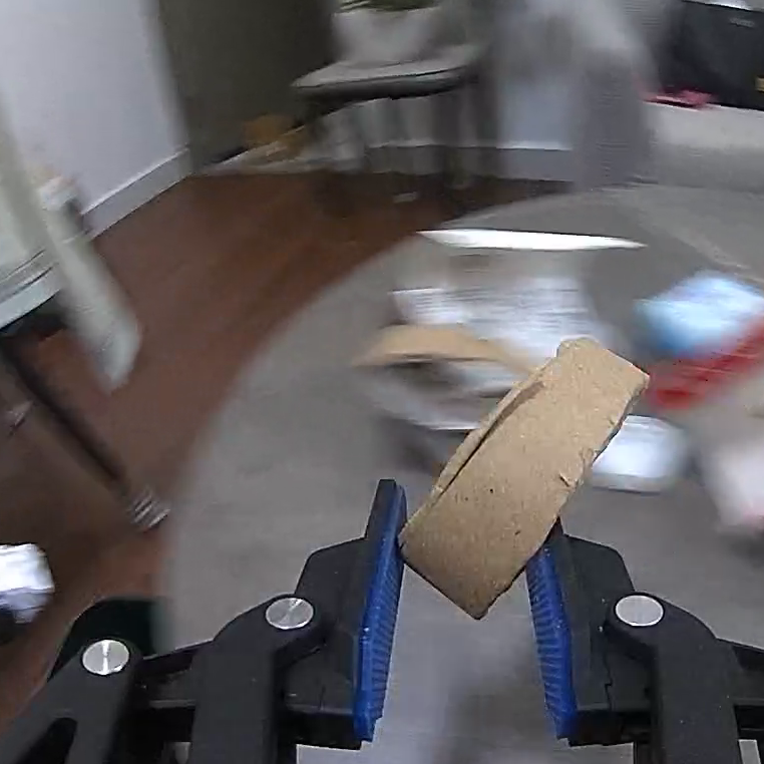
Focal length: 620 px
Before I do anything, I need to know how wide the brown cardboard tape roll at pixel (x=511, y=475) is.
1.9 centimetres
What's the z-distance of the brown cardboard tape roll at pixel (x=511, y=475) from the camera?
9.6 centimetres
